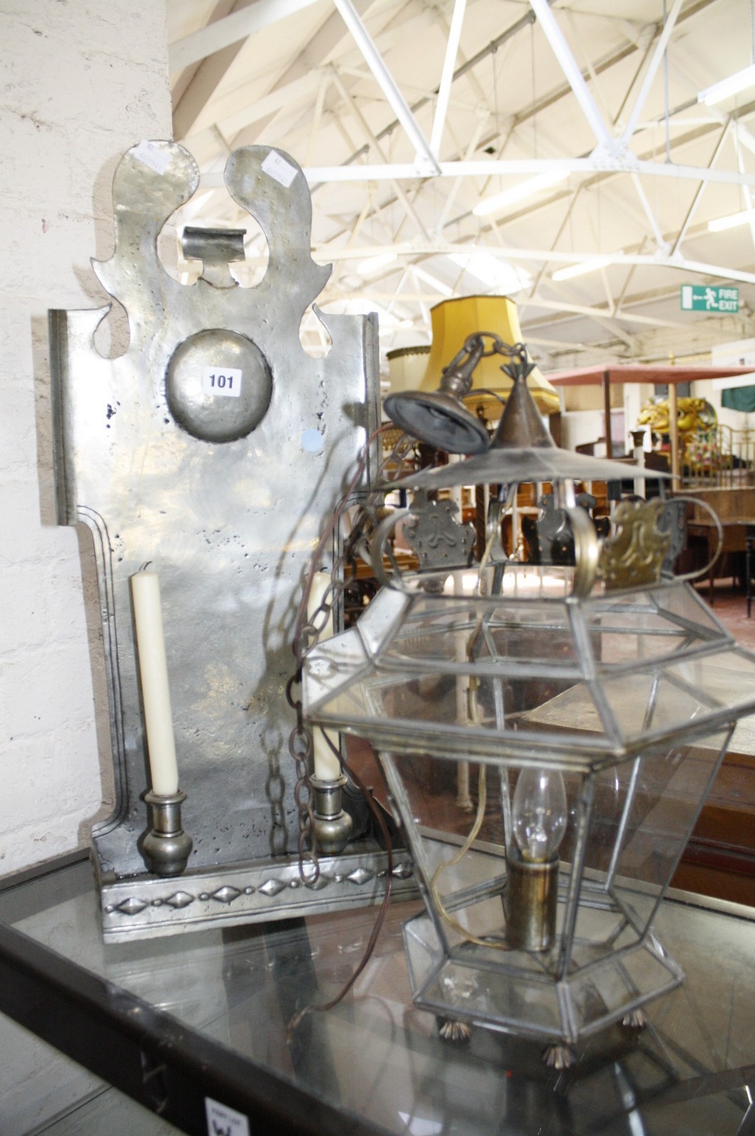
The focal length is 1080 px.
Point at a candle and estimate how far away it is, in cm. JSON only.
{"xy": [153, 683], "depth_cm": 93.6}
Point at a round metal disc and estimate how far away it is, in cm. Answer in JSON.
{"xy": [218, 385], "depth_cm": 102.8}
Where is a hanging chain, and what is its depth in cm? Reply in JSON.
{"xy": [310, 642], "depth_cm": 101.2}
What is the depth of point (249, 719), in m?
1.071
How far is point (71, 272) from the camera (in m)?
1.196
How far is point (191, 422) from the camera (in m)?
1.028
